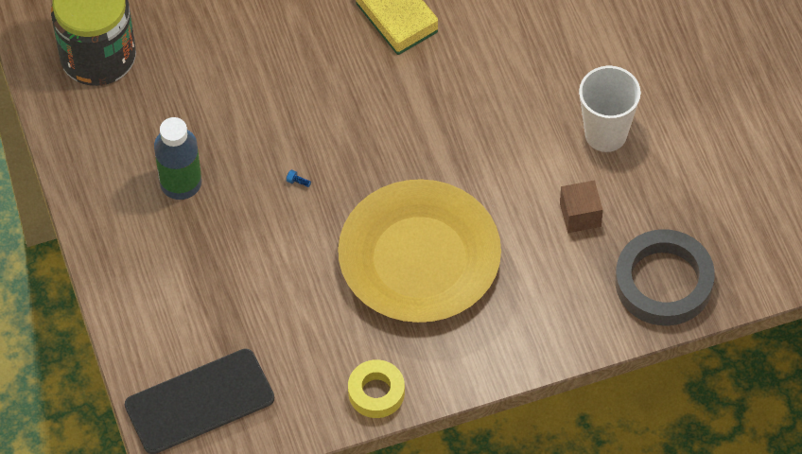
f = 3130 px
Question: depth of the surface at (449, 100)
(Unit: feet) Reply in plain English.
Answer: 11.9 ft or so.

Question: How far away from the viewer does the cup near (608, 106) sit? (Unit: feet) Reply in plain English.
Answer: Depth: 11.8 ft.

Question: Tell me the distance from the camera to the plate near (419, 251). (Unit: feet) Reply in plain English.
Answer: Depth: 11.6 ft.

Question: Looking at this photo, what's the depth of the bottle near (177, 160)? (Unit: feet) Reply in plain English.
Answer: 11.5 ft, roughly.

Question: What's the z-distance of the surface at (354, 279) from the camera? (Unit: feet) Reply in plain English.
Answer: That's 11.5 ft.

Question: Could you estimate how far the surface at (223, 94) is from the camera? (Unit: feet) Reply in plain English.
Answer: Estimated at 12.0 ft.

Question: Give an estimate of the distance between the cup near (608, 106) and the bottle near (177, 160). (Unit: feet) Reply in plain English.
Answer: 1.7 ft or so.

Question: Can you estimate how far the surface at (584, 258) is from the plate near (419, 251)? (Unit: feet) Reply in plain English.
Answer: Roughly 0.6 ft.

